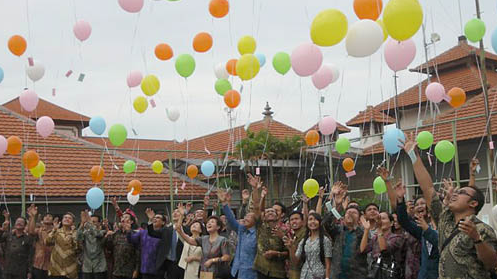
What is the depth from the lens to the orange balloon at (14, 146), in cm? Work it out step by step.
Edges: (14, 135), (14, 155)
Physical size parallel to the image plane ≈ 37.6 cm
Size in pixels = 155 - 135 = 20 px
Focal length ≈ 580 px
Depth = focal length · physical size / size in pixels = 580 · 37.6 / 20 = 1090.4 cm
